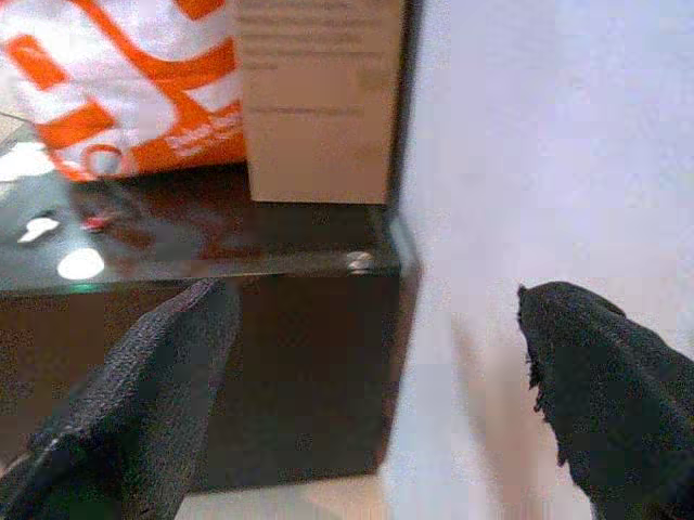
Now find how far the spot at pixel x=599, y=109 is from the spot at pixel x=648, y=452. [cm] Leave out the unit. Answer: 20
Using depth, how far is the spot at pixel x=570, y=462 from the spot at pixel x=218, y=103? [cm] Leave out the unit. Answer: 55
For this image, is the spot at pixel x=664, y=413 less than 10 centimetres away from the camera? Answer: yes
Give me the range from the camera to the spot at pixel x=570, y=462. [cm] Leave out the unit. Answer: 8
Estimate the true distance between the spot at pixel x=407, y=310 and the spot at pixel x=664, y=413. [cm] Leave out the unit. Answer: 46
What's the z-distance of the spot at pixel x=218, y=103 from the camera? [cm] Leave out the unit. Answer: 54
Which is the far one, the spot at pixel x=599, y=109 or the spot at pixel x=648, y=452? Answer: spot at pixel x=599, y=109
